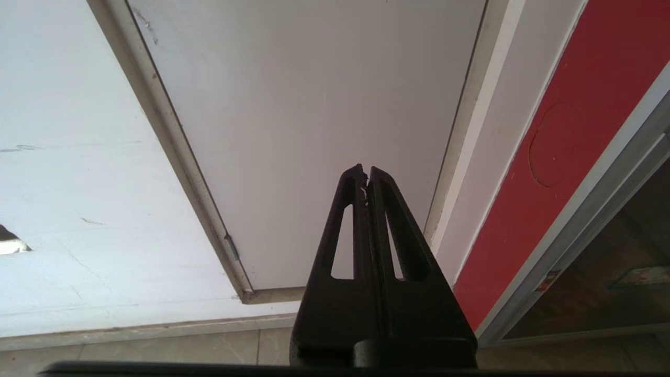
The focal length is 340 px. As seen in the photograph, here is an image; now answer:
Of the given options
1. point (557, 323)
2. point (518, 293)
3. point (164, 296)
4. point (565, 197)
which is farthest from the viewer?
point (164, 296)

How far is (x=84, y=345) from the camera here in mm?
1206

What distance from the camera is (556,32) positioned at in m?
0.487

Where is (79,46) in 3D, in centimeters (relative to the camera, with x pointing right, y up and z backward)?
(-38.4, 21.7, -49.7)

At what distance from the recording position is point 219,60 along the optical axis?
539mm

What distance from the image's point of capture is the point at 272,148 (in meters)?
0.677

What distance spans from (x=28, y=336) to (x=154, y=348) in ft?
1.537

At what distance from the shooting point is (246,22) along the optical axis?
0.499 metres

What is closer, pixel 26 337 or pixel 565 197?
pixel 565 197

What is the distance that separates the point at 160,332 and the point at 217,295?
32.4 centimetres

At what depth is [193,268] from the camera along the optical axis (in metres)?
0.950

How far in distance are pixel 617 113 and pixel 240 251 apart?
849mm

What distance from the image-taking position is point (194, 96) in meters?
0.583

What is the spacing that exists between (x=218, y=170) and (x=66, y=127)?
269mm

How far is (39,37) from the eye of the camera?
1.594 feet

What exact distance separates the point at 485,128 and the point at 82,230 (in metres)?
0.922

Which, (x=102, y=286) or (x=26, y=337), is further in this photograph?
(x=26, y=337)

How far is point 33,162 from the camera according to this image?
2.140 ft

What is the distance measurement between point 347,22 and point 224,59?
0.203 metres

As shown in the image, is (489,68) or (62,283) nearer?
(489,68)

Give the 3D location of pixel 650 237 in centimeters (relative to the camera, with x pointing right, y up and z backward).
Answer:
(55.2, -7.9, -60.1)

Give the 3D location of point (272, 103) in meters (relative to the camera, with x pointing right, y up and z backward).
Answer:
(-0.116, 0.158, -0.600)

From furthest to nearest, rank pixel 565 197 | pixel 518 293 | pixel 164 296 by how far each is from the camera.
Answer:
pixel 164 296 > pixel 518 293 > pixel 565 197
